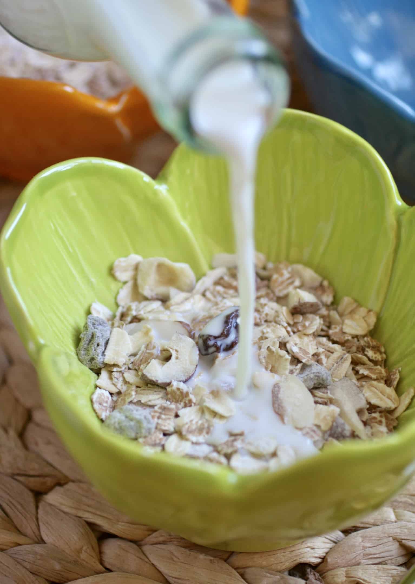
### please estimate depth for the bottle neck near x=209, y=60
around 9.5 inches

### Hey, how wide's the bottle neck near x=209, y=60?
around 1.3 inches

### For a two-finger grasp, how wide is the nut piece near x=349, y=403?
around 0.3 inches

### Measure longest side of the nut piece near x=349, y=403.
around 0.8 inches

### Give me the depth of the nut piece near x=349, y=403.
around 11.8 inches

